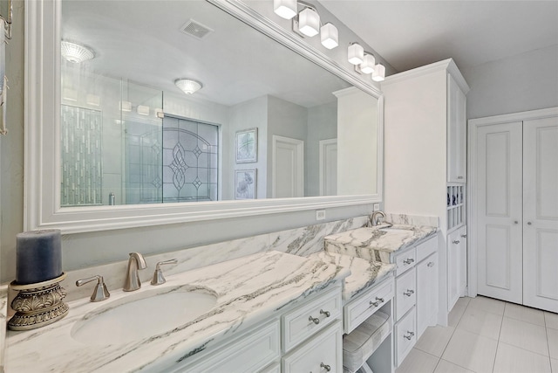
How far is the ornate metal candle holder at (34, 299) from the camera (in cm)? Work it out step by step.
Opposite edges: (10, 306), (68, 306)
Actual span ≈ 15.8 cm
Span in pixels = 68 - 10 = 58 px
Focal length ≈ 260 px
Distance = focal length · actual span / span in pixels = 260 · 15.8 / 58 = 70.8 cm
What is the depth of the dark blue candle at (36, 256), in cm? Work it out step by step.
Opposite edges: (38, 230), (38, 282)
Actual span ≈ 14.2 cm
Span in pixels = 282 - 230 = 52 px
Distance = focal length · actual span / span in pixels = 260 · 14.2 / 52 = 71.0 cm
